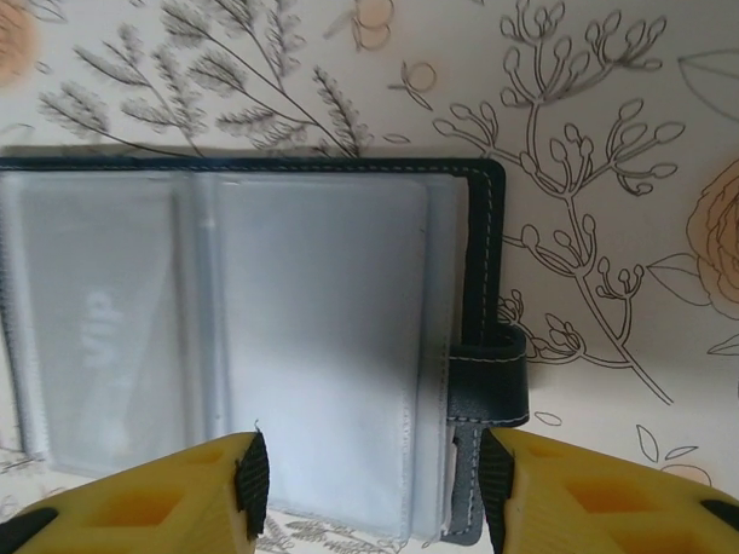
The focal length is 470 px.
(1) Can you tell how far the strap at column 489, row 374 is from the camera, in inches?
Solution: approximately 4.3 in
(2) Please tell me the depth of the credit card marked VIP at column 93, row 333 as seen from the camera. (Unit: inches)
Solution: approximately 5.6 in
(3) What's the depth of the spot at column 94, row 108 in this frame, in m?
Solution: approximately 0.139 m
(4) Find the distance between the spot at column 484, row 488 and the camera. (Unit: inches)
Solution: approximately 3.6 in
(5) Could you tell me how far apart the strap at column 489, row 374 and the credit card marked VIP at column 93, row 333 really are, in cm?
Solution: approximately 11.6 cm
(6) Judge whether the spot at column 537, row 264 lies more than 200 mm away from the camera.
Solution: no
